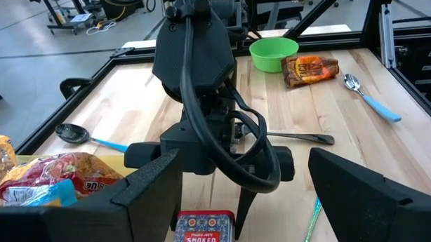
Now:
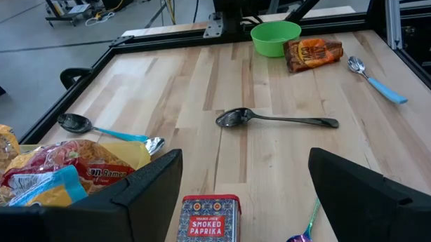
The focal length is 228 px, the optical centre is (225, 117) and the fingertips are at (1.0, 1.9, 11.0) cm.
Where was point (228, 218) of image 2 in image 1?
[223, 234]
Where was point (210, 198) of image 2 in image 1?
[205, 214]
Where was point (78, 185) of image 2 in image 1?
[74, 199]
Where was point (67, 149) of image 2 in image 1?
[64, 162]
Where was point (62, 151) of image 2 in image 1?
[60, 164]
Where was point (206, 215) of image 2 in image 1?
[200, 231]
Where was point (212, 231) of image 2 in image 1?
out of view
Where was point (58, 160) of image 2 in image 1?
[55, 174]
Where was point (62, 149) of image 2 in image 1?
[59, 162]
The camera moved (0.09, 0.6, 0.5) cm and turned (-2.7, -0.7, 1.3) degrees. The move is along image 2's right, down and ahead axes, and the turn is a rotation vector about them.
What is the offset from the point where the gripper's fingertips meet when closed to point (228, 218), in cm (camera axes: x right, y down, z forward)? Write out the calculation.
Match in image 1: (223, 234)
Lens distortion: small
With the camera's turn undone = (223, 234) rotated by (2.7, 0.7, -1.3) degrees = (228, 221)
Disparity in y = 221 - 218 = 3 px, too small to triangulate
Depth ≈ 23.2 cm
Right of the camera = (x - centre x) · depth / focal length = (228 - 225) · 23.2 / 228 = 0.3 cm
Down from the camera = (y - centre y) · depth / focal length = (218 - 117) · 23.2 / 228 = 10.3 cm
Offset = (right, down, depth) - fingertips = (0.3, 10.3, 23.2) - (1.0, 1.9, 11.0) = (-0.7, 8.4, 12.2) cm
Would the fingertips close on that exact spot? no
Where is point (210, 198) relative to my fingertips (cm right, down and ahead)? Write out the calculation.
Match in image 1: (205, 214)
Lens distortion: small
With the camera's turn undone = (205, 214) rotated by (2.7, 0.7, -1.3) degrees = (210, 202)
Disparity in y = 202 - 198 = 4 px, too small to triangulate
Depth ≈ 24.9 cm
Right of the camera = (x - centre x) · depth / focal length = (210 - 225) · 24.9 / 228 = -1.6 cm
Down from the camera = (y - centre y) · depth / focal length = (198 - 117) · 24.9 / 228 = 8.8 cm
Offset = (right, down, depth) - fingertips = (-1.6, 8.8, 24.9) - (1.0, 1.9, 11.0) = (-2.6, 6.9, 13.9) cm
Would the fingertips close on that exact spot? no
